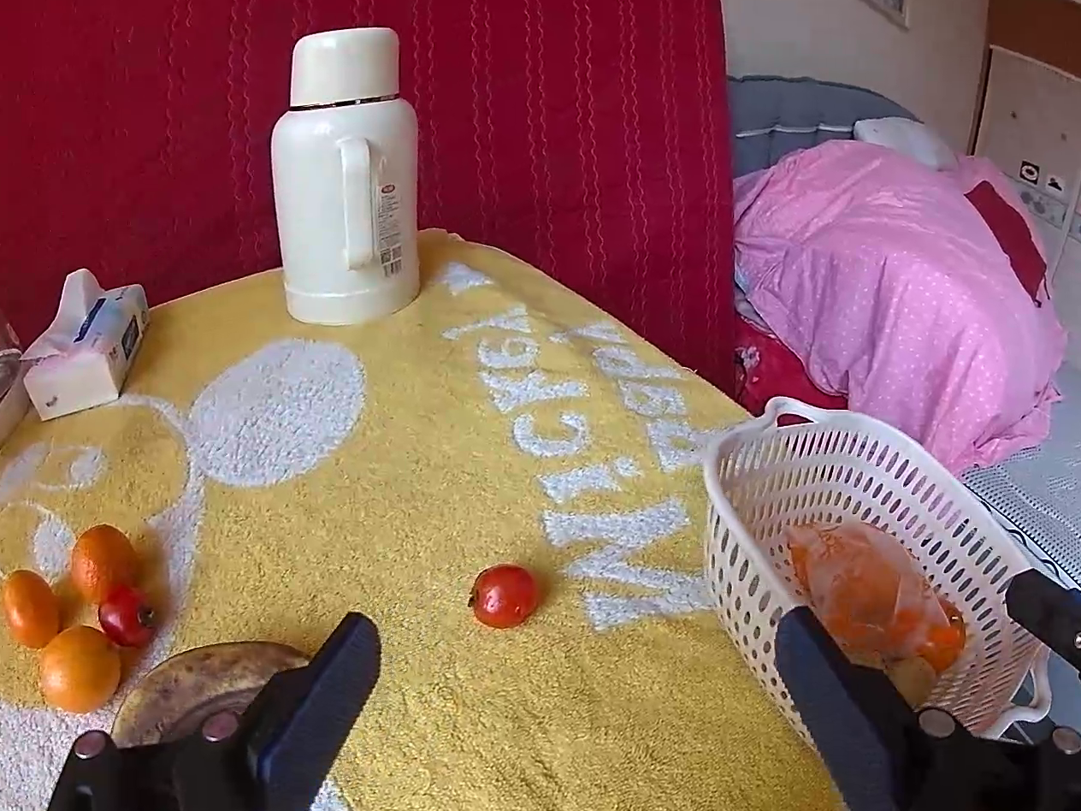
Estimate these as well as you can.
Operator: Who's farther from the camera here, the browned banana or the yellow towel?
A) the yellow towel B) the browned banana
Robot: A) the yellow towel
Operator: Before I do anything, I need to know how wide the red tomato is.
A) 5.8 centimeters B) 2.9 centimeters
Robot: B) 2.9 centimeters
Operator: Can you estimate how far the browned banana @ (197,678) is from the yellow towel @ (445,452)?
A) 31.8 centimeters B) 10.4 centimeters C) 18.2 centimeters
Robot: C) 18.2 centimeters
